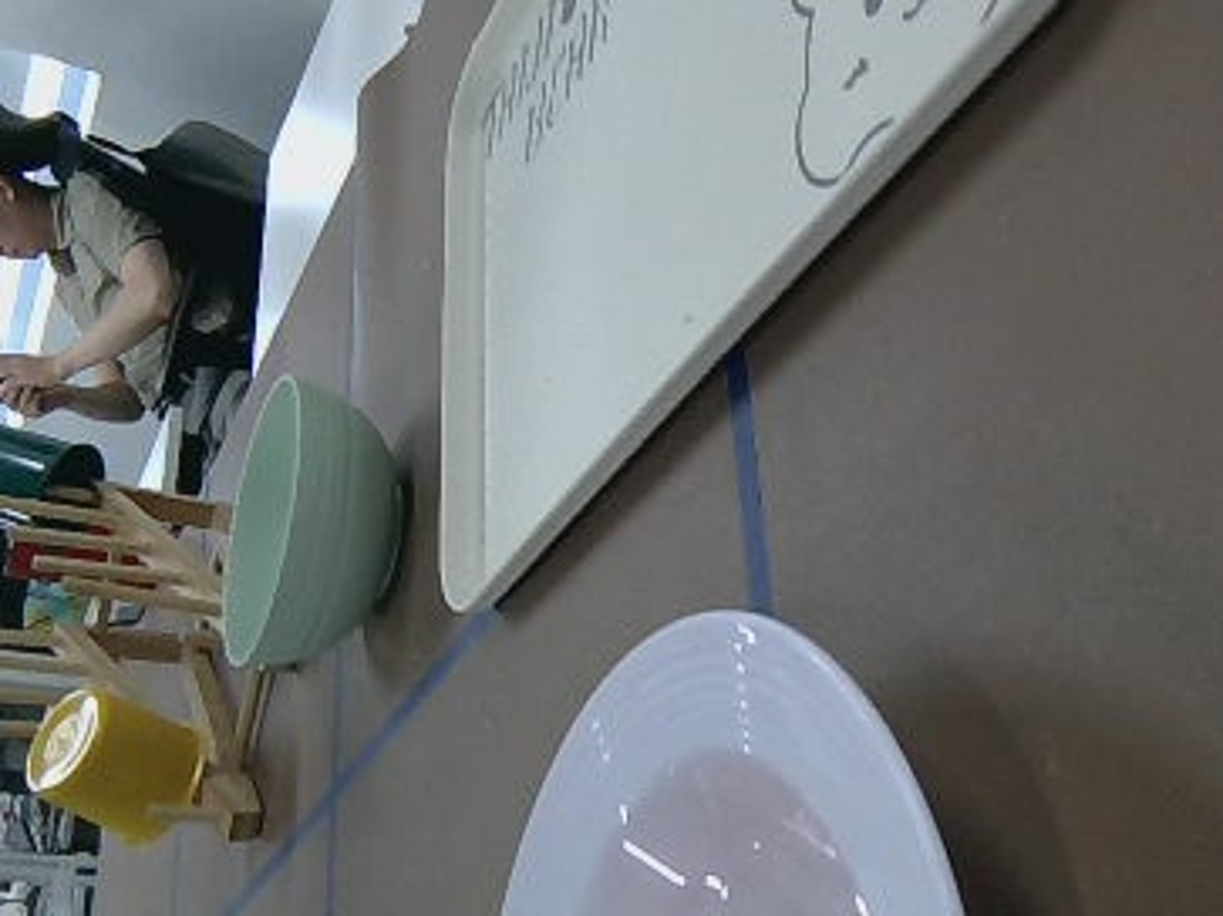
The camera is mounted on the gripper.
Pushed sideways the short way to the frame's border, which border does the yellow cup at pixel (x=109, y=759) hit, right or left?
Left.
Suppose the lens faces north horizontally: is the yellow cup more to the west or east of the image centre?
West.
